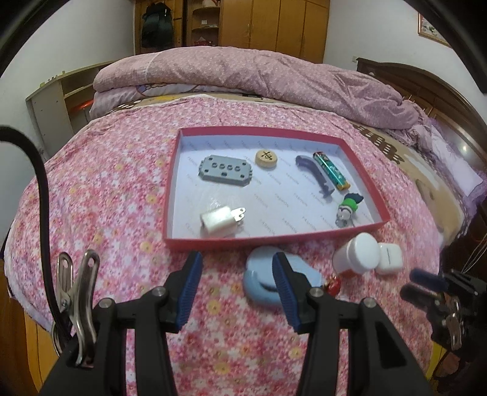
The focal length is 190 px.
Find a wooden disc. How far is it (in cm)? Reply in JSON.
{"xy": [266, 157], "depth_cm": 24.8}
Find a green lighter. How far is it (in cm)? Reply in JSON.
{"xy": [331, 171], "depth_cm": 25.5}
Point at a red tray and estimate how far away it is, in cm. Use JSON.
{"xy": [274, 242], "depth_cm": 17.5}
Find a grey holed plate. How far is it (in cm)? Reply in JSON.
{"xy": [225, 171], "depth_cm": 23.3}
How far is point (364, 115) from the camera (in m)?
0.564
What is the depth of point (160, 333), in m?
0.053
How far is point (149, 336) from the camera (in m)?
0.050
